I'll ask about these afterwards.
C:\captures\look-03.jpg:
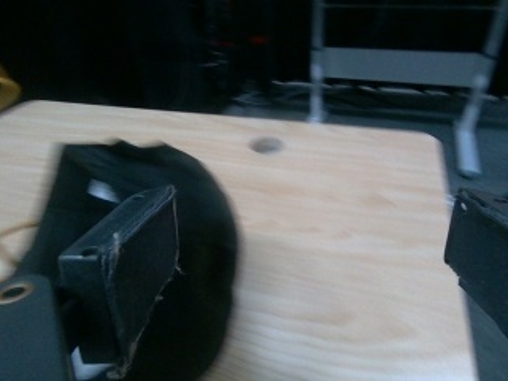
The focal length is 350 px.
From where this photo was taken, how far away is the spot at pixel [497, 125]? 175 centimetres.
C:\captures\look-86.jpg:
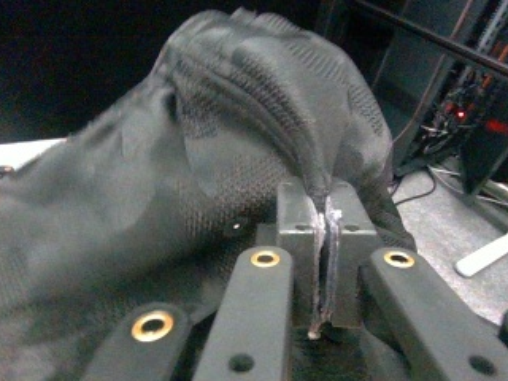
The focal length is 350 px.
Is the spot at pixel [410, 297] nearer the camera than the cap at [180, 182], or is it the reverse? The spot at pixel [410, 297].
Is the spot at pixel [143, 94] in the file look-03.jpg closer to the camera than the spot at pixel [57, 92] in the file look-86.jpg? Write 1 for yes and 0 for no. 0
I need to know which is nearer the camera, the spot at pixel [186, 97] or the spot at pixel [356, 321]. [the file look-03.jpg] The spot at pixel [356, 321].
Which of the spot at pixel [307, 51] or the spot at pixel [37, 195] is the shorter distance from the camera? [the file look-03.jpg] The spot at pixel [37, 195].
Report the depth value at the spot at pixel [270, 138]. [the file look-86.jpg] 12 centimetres.
